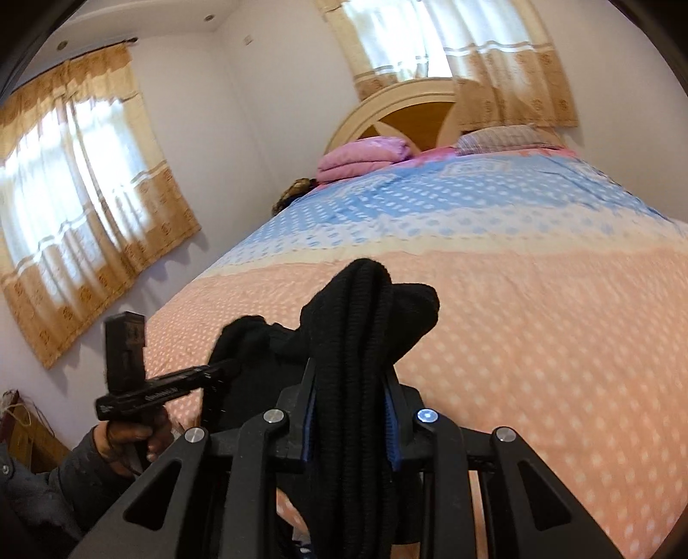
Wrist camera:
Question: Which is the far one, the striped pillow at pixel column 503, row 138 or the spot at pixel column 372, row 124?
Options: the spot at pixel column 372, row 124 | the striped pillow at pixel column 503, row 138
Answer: the spot at pixel column 372, row 124

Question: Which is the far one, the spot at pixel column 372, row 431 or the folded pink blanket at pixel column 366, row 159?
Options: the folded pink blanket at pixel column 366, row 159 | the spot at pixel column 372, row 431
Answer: the folded pink blanket at pixel column 366, row 159

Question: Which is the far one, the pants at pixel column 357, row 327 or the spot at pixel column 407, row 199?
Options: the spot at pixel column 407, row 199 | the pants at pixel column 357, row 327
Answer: the spot at pixel column 407, row 199

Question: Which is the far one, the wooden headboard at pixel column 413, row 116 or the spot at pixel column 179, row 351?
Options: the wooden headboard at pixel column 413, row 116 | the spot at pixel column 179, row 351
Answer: the wooden headboard at pixel column 413, row 116

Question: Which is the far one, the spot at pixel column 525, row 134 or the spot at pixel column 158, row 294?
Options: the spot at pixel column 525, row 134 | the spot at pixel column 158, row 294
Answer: the spot at pixel column 158, row 294

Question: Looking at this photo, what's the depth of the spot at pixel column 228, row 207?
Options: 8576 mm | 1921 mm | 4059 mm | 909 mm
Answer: 1921 mm

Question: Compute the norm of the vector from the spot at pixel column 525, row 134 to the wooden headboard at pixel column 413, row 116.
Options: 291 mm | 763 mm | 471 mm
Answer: 763 mm

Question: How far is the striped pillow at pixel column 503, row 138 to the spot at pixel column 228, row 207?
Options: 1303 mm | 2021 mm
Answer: 2021 mm

